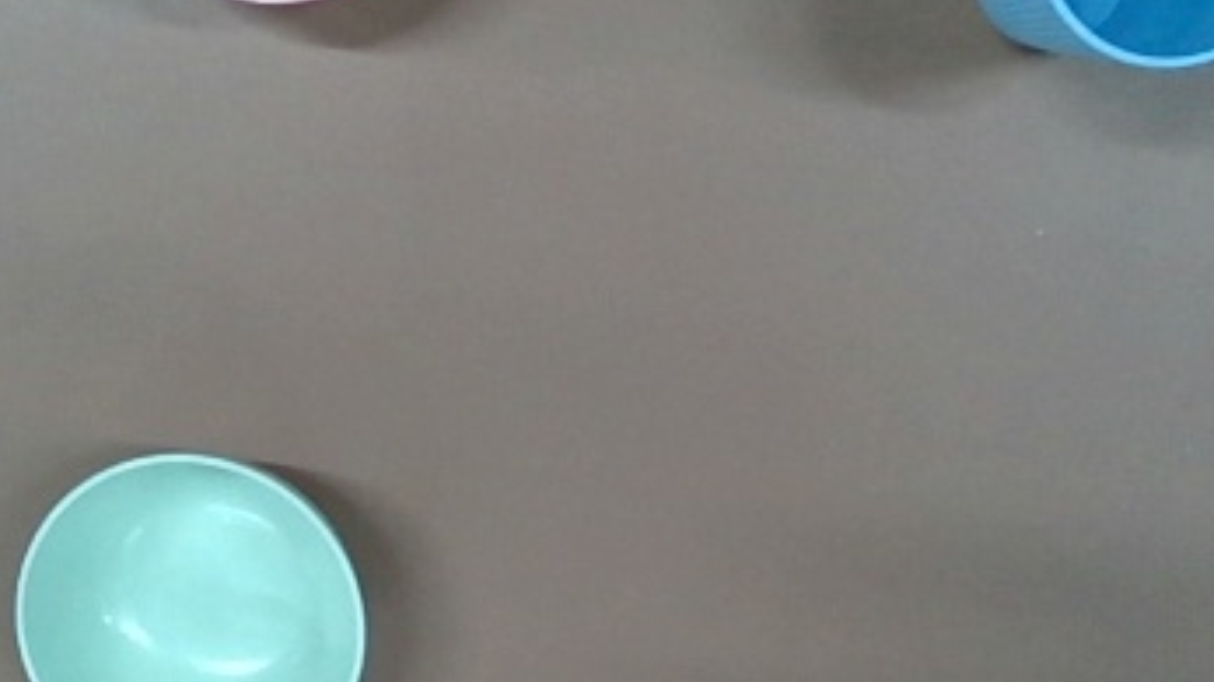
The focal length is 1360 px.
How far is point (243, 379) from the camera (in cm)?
54.9
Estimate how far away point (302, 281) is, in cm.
54.0
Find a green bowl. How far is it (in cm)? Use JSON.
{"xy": [190, 624], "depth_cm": 56.3}
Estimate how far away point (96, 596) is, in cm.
54.8
